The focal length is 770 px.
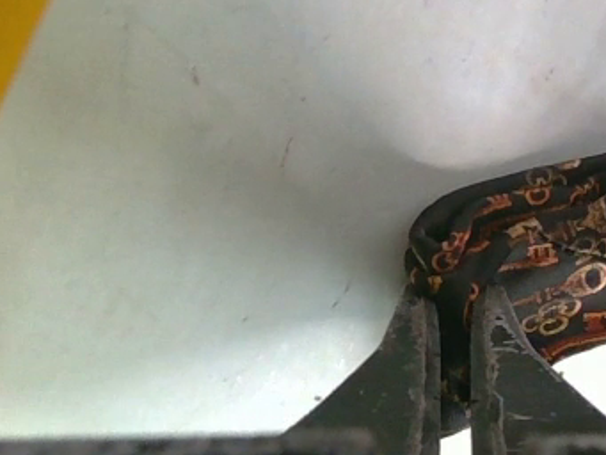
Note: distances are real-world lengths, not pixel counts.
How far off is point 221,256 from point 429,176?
4.1cm

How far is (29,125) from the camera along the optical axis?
12.0cm

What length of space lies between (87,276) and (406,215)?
0.056 meters

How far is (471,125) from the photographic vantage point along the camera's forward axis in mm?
146

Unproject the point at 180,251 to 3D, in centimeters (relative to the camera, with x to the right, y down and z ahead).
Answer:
(-1.9, 0.4, 13.5)

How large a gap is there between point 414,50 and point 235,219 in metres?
0.043

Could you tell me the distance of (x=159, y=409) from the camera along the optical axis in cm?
14.3

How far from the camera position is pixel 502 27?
0.141 m

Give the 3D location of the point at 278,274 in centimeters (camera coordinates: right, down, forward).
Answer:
(-0.4, 0.8, 14.3)

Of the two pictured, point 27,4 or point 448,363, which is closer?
point 27,4

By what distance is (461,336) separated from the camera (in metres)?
0.135

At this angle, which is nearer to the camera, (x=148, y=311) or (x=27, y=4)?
(x=27, y=4)

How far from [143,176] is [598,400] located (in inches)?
4.99

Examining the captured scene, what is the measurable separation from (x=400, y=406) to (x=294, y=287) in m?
0.059

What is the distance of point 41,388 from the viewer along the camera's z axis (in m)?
0.135

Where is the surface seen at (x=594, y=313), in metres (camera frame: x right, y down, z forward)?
(0.063, 0.019, 0.157)

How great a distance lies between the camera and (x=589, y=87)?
15.2 centimetres

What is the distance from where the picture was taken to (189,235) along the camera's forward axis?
5.28 inches

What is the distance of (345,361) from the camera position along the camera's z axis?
0.505 feet

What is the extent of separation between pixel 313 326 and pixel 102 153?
0.050 meters

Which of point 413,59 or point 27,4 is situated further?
point 413,59
